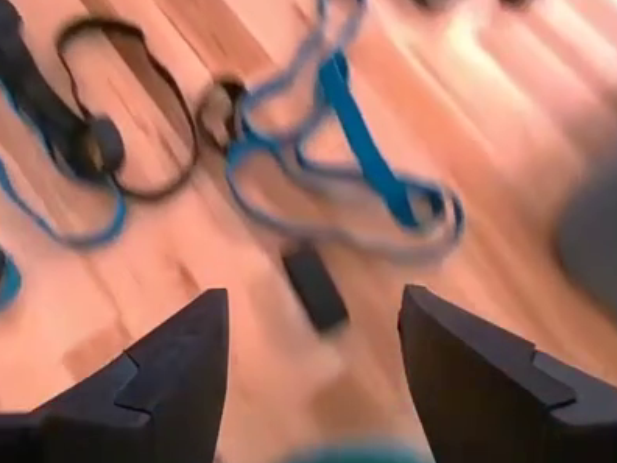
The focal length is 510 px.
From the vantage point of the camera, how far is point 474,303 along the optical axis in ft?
1.05

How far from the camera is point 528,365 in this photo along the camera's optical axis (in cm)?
7.3

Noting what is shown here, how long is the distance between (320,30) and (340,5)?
1.13 inches

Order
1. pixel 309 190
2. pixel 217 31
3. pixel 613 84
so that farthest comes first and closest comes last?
pixel 613 84 > pixel 217 31 > pixel 309 190

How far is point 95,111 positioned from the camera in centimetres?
32.8

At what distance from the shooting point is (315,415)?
0.951 ft

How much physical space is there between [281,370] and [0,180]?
0.692 ft

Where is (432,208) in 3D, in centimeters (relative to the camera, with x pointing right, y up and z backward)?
(7.9, 1.5, -33.5)

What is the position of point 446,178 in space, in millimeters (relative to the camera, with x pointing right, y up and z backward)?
(91, 35, -344)

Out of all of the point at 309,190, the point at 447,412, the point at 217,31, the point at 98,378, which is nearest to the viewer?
the point at 98,378

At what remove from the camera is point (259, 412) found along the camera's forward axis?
286mm

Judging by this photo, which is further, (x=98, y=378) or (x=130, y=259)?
(x=130, y=259)

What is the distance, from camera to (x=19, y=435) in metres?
0.03

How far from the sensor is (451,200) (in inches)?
13.35

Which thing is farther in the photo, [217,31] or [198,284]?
[217,31]

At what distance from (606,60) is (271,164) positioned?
266 mm

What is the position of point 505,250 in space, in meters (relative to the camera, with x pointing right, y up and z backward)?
(0.125, -0.012, -0.334)

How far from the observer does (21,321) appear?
0.28 meters

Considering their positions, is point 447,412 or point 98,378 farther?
point 447,412

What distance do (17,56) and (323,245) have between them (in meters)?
0.23

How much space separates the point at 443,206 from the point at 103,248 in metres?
0.21

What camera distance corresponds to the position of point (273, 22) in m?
0.36

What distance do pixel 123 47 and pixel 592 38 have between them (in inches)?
13.69
